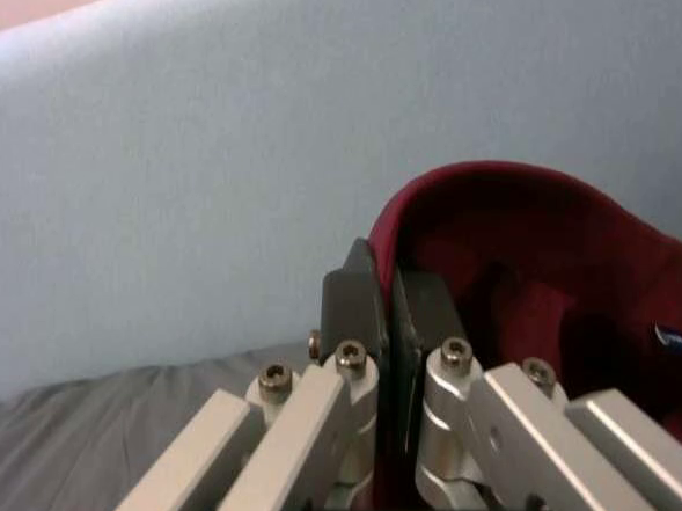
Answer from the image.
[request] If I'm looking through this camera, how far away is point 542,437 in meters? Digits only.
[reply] 0.064
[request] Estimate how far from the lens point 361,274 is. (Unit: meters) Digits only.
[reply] 0.117
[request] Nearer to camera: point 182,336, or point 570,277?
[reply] point 570,277
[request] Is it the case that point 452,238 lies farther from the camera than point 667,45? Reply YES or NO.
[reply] NO.
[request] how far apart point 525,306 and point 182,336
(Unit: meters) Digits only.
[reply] 0.510
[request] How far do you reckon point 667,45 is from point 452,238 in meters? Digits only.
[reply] 0.454
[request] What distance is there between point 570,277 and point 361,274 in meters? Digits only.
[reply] 0.122
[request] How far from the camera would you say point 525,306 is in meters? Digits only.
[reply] 0.183
